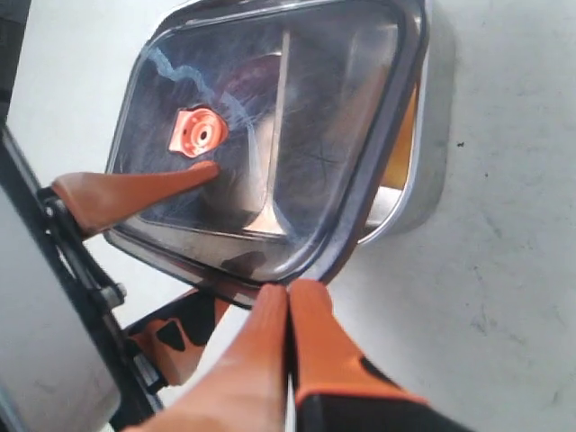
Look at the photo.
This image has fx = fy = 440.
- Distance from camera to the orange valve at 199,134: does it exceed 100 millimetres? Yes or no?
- yes
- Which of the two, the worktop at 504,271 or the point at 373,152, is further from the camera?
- The worktop at 504,271 is farther.
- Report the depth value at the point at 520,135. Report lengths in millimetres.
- 223 millimetres.
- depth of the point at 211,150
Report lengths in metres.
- Around 0.235 metres.
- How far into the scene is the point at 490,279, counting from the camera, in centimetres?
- Maybe 22.2 centimetres.
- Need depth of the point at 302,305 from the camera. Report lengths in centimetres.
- 10.0 centimetres, roughly.
